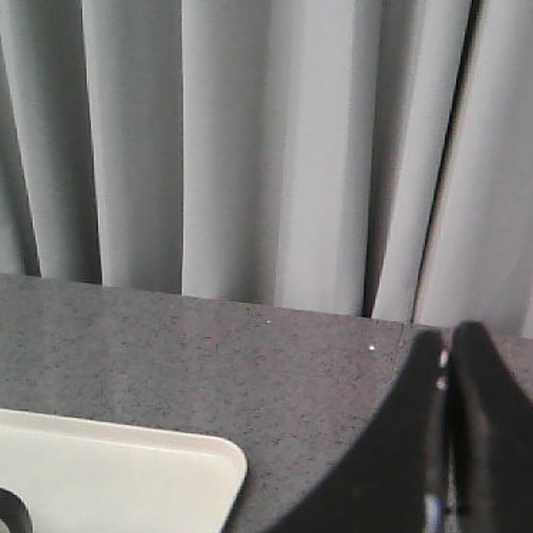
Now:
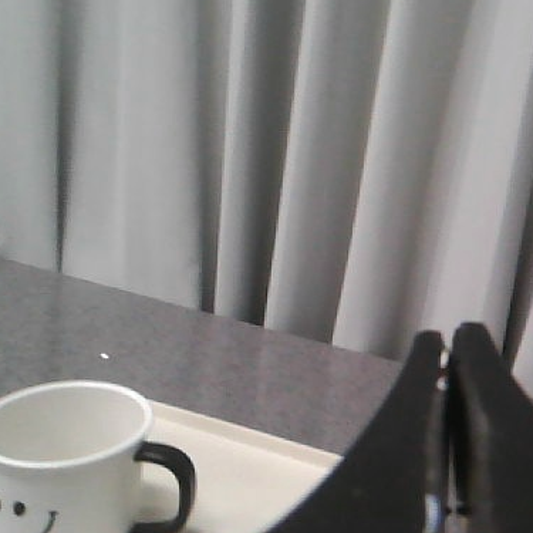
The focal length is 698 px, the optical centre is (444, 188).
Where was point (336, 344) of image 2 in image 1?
[186, 294]
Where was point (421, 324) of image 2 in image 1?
[278, 262]
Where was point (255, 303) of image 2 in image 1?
[86, 255]
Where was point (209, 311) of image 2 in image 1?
[35, 275]
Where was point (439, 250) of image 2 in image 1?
[288, 187]
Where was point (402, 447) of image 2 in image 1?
on the gripper
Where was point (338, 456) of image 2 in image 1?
[195, 434]
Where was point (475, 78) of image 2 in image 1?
out of view
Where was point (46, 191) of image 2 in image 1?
out of view
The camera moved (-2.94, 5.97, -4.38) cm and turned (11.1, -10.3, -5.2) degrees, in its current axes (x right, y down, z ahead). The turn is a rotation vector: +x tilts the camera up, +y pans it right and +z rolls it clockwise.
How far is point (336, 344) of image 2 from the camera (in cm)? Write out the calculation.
Same point in image 1: (186, 294)
Lens distortion: small
Without the rotation = (186, 294) rotated by (-11.1, 10.3, 5.2) degrees = (299, 411)
Parallax in y = 411 - 344 = 67 px
Pixels from centre = 411 - 188 = 223 px
Depth = (focal length * move down - pixels from centre * move ahead) / parallax = (698 * 5.97 - 223 * (-4.38)) / 67 = (4167.06 - (-976.74)) / 67 = 5143.8 / 67 = 76.8 cm
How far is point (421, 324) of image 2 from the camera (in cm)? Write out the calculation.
Same point in image 1: (278, 262)
Lens distortion: small
Without the rotation = (278, 262) rotated by (-11.1, 10.3, 5.2) degrees = (391, 389)
Parallax in y = 389 - 324 = 65 px
Pixels from centre = 389 - 188 = 201 px
Depth = (focal length * move down - pixels from centre * move ahead) / parallax = (698 * 5.97 - 201 * (-4.38)) / 65 = (4167.06 - (-880.38)) / 65 = 5047.44 / 65 = 77.7 cm
